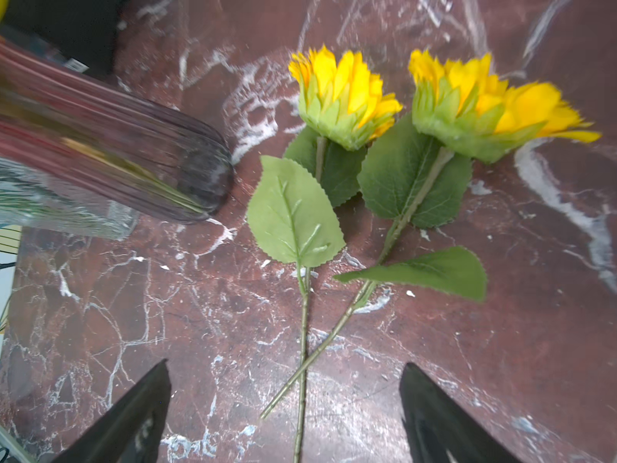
> Which way should the end effector shift to line up with the green stem @ [444, 156], left or right? Tell me briefly.
Right, as far as I can tell.
> Looking at this frame, should the TCP go left to align with the big leaf @ [341, 163]?
No
> How far must the end effector move forward until its tips are level with the green stem @ [444, 156]? Tell me briefly.
0.104 m forward.
